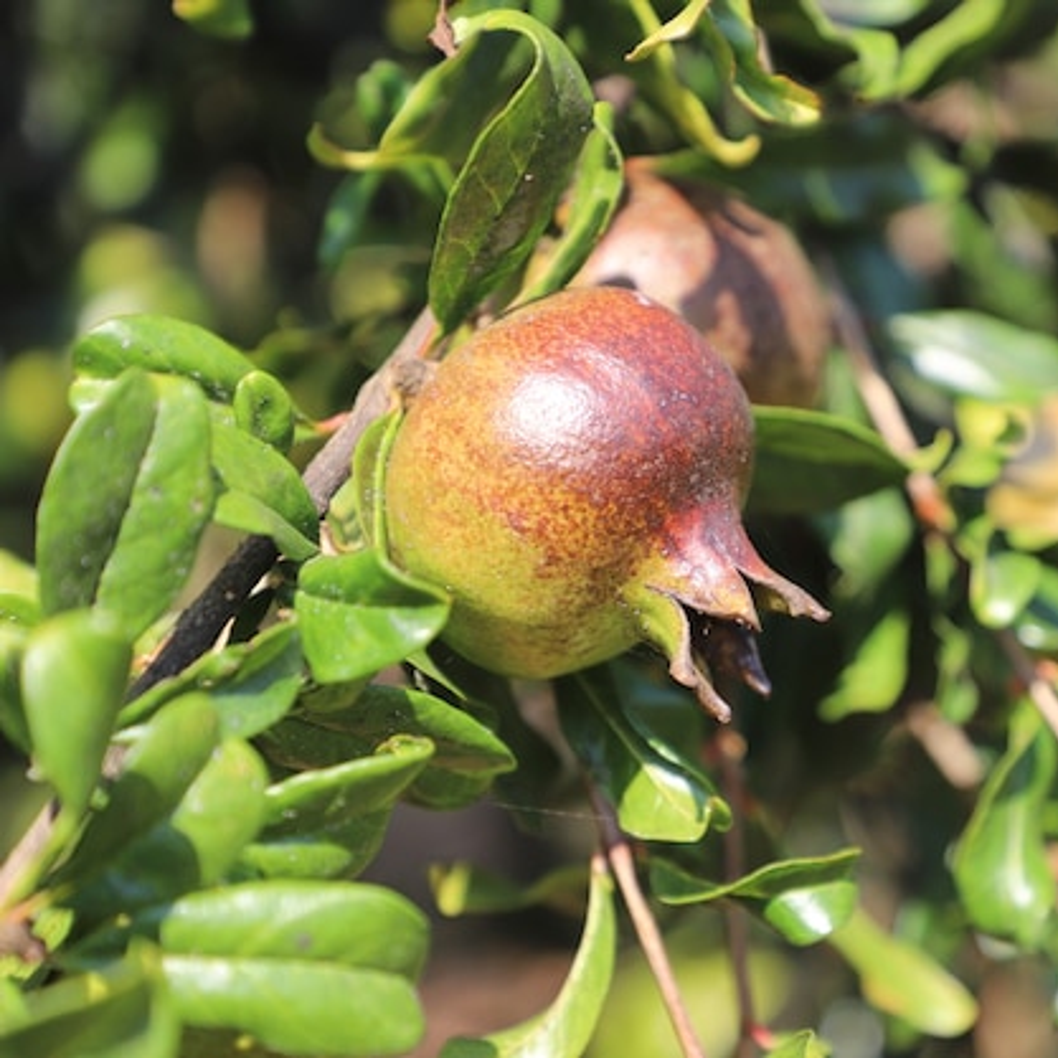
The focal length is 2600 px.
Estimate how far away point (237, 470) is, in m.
0.41
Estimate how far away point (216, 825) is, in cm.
38.3
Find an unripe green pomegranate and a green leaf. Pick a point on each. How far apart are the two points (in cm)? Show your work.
Unripe green pomegranate: pixel (584, 496), depth ≈ 41.8 cm
Green leaf: pixel (128, 501), depth ≈ 39.1 cm
Offset in the image plane ≈ 6.6 cm
Depth offset = 41.8 − 39.1 = 2.7 cm
Total distance = √(offset in the image plane² + depth offset²) = √(6.6² + 2.7²) = 7.1 cm
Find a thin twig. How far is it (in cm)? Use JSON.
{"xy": [1016, 650], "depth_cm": 54.2}
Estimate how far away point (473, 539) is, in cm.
42.2
